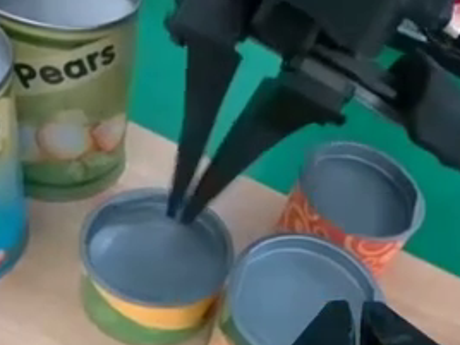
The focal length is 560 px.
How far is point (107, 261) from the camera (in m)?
0.23
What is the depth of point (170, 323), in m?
0.23
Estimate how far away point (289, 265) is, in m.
0.23
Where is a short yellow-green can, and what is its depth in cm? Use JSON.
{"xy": [155, 260], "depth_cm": 24.0}
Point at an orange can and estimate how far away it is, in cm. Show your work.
Pixel: (357, 199)
Opposite edges: (301, 178), (415, 229)
Size in the image = √((415 − 301)² + (229 − 178)²) = 125 px
Actual size ≈ 5.8 cm
Depth = focal length × actual size ÷ size in the image = 560 × 5.8 ÷ 125 = 26.0 cm
